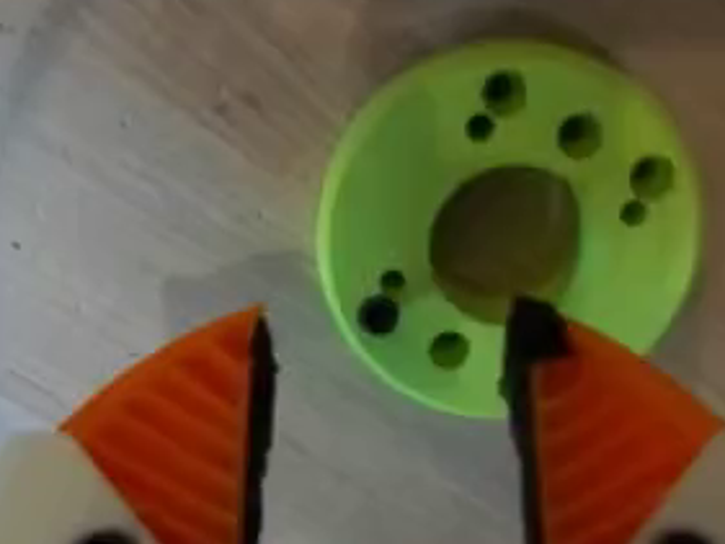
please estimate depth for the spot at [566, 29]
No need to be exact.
about 23 centimetres
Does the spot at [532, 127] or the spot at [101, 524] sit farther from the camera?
the spot at [532, 127]
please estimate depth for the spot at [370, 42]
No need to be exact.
about 23 centimetres
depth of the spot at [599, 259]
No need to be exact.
about 22 centimetres
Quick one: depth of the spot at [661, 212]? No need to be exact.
about 22 centimetres
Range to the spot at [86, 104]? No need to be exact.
about 23 centimetres
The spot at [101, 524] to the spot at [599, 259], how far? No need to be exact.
about 13 centimetres
